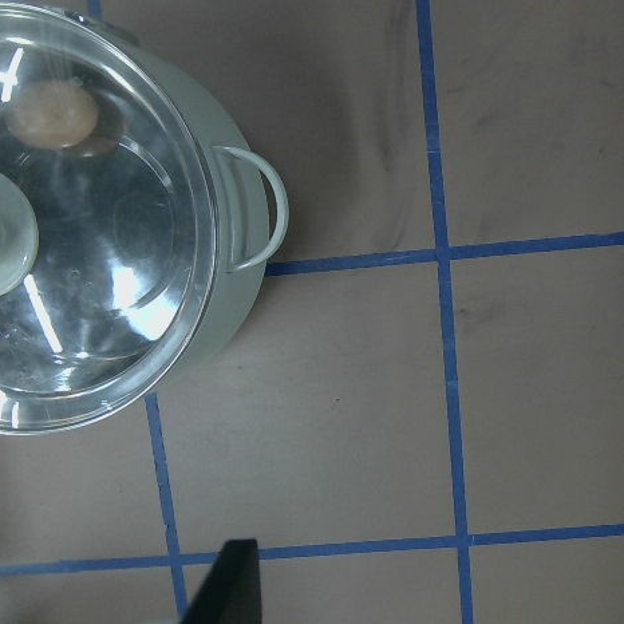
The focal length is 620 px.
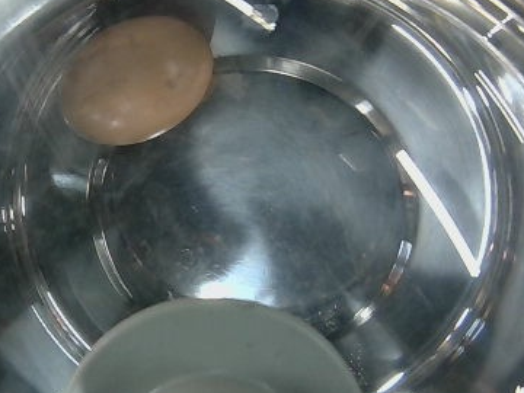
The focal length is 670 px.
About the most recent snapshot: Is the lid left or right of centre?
Right.

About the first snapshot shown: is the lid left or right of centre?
Left.

